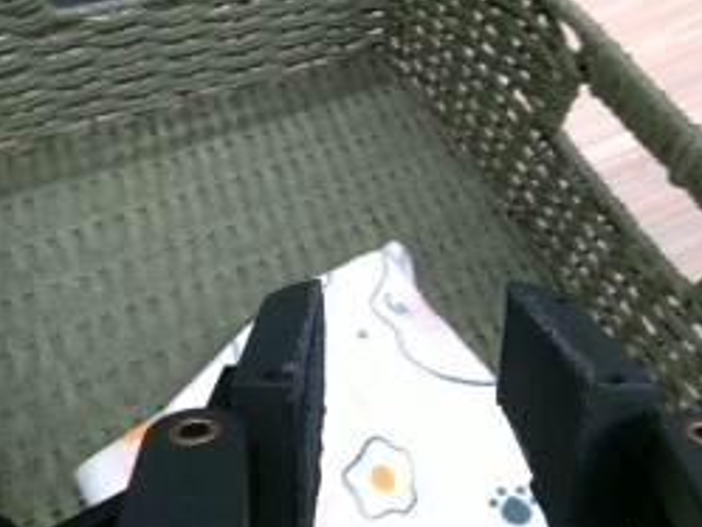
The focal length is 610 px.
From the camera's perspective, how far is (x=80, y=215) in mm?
304

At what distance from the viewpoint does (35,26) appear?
28.0 cm

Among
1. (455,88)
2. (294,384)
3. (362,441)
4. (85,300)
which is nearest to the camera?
(294,384)

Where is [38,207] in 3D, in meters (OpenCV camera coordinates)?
(-0.154, -0.028, 0.305)

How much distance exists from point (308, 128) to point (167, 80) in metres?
0.078

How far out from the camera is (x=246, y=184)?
31.7cm

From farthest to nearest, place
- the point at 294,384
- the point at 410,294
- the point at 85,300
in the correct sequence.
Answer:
the point at 85,300 → the point at 410,294 → the point at 294,384

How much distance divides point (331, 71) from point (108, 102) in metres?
0.125

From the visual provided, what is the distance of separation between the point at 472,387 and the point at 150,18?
0.229 meters

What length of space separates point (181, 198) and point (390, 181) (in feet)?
0.349

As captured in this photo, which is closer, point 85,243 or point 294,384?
point 294,384

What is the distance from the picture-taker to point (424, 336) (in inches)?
9.75

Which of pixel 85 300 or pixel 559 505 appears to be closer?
pixel 559 505

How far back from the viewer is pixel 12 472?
0.777ft

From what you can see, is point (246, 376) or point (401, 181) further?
point (401, 181)

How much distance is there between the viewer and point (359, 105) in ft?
1.145

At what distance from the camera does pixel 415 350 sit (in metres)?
0.244

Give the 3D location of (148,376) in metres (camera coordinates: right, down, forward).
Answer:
(-0.086, 0.048, 0.260)

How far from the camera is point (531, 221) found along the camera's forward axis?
287 mm

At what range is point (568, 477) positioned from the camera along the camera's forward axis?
0.076 meters

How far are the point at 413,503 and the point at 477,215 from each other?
0.490ft

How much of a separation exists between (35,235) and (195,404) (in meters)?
0.135

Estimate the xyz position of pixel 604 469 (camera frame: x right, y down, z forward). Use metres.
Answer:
(0.032, 0.026, 0.074)
